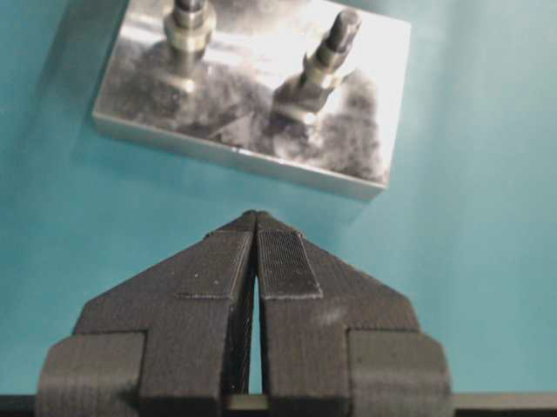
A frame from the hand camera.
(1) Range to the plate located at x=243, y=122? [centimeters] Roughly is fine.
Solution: around 27 cm
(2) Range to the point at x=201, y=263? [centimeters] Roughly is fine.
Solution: around 11 cm
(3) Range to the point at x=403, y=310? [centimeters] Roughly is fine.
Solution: around 8 cm
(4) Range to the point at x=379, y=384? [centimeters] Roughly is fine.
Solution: around 7 cm
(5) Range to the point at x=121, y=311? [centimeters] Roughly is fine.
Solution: around 8 cm
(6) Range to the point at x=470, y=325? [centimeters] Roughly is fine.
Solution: around 28 cm
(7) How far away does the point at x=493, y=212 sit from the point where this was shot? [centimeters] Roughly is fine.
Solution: around 30 cm
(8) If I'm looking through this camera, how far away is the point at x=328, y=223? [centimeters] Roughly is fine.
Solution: around 29 cm
